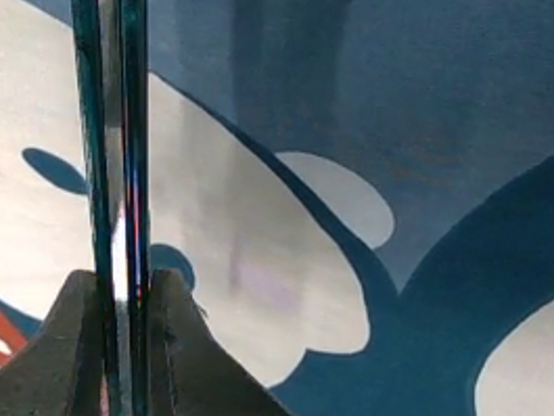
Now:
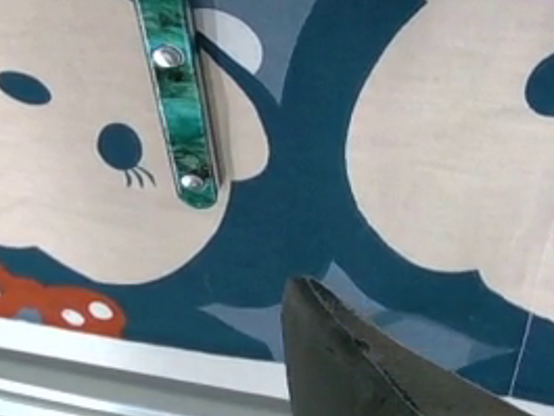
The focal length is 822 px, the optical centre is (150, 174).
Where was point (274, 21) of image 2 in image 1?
[421, 200]
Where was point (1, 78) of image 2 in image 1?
[29, 153]
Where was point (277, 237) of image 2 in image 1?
out of view
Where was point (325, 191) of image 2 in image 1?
[436, 397]
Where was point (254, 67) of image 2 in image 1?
[374, 241]
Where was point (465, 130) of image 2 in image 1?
out of view
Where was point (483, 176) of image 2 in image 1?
out of view
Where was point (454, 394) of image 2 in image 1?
on the gripper
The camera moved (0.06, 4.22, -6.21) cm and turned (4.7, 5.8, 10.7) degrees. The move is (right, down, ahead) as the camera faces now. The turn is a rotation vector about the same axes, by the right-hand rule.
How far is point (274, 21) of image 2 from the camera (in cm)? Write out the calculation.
In image 1: (421, 200)
Lens distortion: small
Without the rotation = (421, 200) rotated by (-4.7, -5.8, -10.7) degrees = (339, 224)
Parallax in y = 224 - 21 = 203 px
Pixels from centre = 224 - 174 = 50 px
Depth = (focal length * move down - pixels from centre * move ahead) / parallax = (822 * 4.22 - 50 * (-6.21)) / 203 = (3468.84 - (-310.5)) / 203 = 3779.34 / 203 = 18.6 cm
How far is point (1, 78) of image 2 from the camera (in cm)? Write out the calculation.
In image 1: (29, 153)
Lens distortion: small
Without the rotation = (29, 153) rotated by (-4.7, -5.8, -10.7) degrees = (-53, 252)
Parallax in y = 252 - 78 = 174 px
Pixels from centre = 252 - 174 = 78 px
Depth = (focal length * move down - pixels from centre * move ahead) / parallax = (822 * 4.22 - 78 * (-6.21)) / 174 = (3468.84 - (-484.38)) / 174 = 3953.22 / 174 = 22.7 cm
